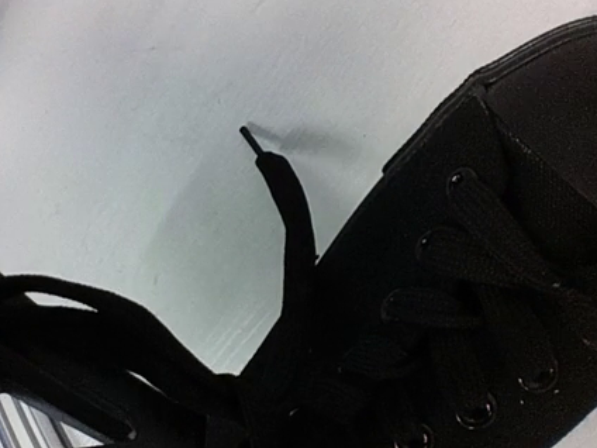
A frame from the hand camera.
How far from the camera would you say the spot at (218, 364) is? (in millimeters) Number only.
195

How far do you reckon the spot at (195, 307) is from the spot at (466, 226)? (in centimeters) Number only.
13.3

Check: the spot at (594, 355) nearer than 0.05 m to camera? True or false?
False

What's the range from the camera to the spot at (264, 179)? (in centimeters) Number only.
18.6

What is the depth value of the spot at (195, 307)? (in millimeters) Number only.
203

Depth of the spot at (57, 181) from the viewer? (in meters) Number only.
0.268

